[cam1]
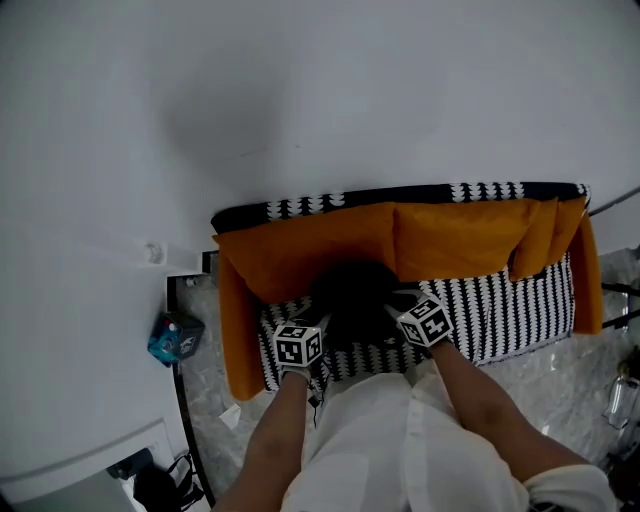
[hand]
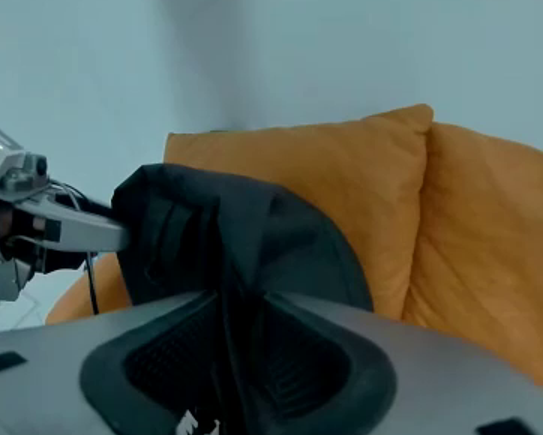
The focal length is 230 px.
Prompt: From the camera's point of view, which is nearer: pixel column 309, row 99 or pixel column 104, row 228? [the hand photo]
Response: That would be pixel column 104, row 228.

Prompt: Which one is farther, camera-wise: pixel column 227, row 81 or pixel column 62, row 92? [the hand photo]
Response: It would be pixel column 62, row 92.

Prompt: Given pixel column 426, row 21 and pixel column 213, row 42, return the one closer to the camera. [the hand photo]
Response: It's pixel column 426, row 21.

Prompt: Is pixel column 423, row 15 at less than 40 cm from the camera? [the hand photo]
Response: Yes.

